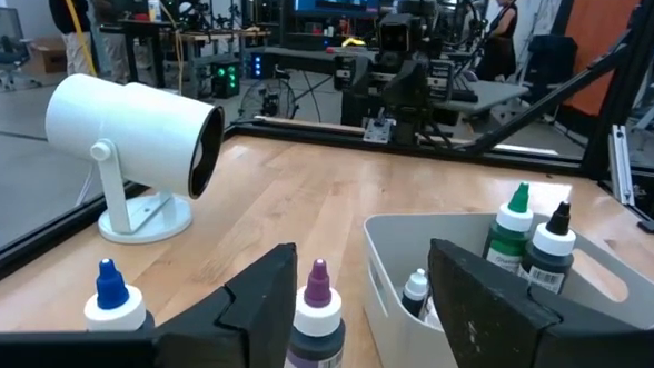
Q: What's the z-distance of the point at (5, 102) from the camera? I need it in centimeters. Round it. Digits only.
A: 347
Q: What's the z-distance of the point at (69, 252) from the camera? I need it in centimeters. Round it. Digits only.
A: 37
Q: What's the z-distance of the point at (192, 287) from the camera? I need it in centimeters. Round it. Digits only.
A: 34
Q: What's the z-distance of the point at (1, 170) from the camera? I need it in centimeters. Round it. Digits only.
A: 222
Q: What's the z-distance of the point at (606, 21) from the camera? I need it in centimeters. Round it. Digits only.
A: 261
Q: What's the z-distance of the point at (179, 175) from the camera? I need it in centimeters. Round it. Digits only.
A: 35
